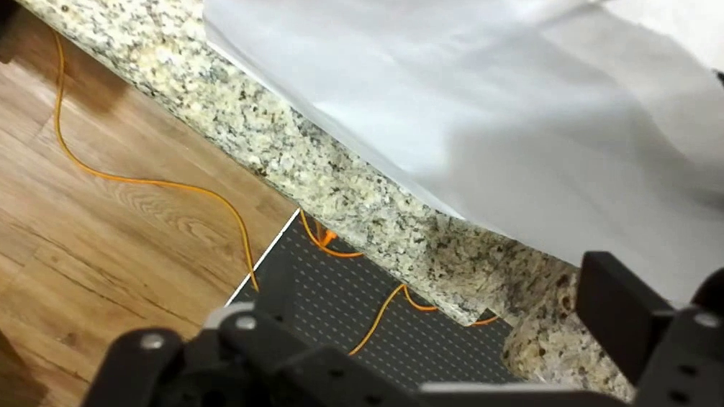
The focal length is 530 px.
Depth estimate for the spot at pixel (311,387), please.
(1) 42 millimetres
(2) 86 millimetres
(2)
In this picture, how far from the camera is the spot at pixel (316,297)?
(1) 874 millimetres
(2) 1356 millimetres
(2)
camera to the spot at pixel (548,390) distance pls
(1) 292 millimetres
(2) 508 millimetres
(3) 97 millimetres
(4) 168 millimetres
(3)
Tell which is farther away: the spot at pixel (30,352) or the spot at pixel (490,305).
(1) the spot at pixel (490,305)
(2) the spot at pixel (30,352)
(2)
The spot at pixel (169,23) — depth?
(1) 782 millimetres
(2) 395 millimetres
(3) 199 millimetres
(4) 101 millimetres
(2)
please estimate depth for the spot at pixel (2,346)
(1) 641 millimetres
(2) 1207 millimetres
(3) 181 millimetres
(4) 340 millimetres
(2)
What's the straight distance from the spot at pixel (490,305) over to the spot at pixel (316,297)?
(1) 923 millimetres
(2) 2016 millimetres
(1)
